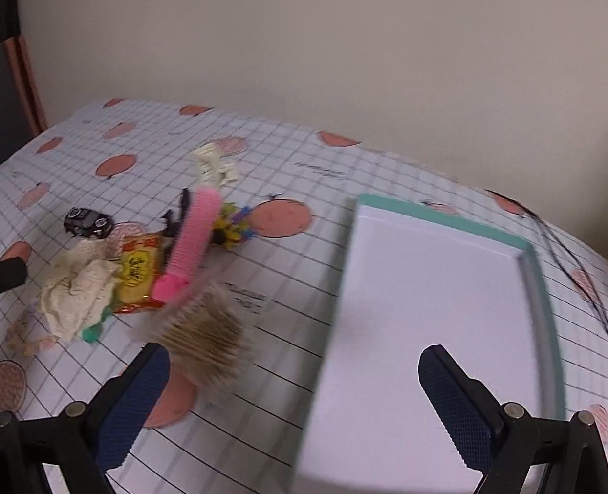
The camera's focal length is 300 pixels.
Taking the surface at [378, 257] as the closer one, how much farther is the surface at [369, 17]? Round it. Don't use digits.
seven centimetres
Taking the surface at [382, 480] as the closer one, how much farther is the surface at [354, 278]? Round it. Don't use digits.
twelve centimetres
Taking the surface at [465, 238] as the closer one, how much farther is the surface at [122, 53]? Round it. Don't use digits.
twenty-seven centimetres
